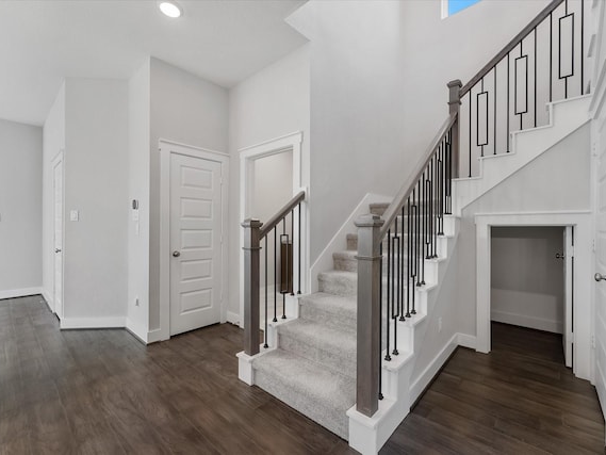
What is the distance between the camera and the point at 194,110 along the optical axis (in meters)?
3.76

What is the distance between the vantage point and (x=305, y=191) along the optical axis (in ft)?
10.1

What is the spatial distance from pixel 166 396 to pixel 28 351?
198cm

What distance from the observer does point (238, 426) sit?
2059 millimetres

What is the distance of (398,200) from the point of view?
6.77 ft

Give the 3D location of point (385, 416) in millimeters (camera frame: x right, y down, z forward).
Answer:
(496, 1132, 1835)

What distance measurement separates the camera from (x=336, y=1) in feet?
10.9

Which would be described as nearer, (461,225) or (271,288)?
(461,225)

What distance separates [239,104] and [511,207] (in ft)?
10.8

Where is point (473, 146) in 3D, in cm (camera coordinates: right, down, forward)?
(233, -110, 411)

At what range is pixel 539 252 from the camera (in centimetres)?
365

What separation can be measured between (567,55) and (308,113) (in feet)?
10.3

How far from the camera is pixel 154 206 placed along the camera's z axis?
3.46m

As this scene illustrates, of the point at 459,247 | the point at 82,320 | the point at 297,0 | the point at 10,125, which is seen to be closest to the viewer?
the point at 297,0

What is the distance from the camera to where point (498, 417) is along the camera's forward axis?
2060 mm

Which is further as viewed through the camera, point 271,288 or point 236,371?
point 271,288

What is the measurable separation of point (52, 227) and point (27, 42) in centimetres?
276

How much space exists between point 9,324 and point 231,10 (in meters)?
4.68

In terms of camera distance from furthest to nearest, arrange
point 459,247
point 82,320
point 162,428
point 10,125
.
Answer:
point 10,125
point 82,320
point 459,247
point 162,428

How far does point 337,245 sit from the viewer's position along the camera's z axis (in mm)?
3349

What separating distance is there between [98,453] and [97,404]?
0.55 metres

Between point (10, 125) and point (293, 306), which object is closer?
point (293, 306)

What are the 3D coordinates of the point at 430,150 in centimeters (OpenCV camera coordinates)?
(108, -64, 255)
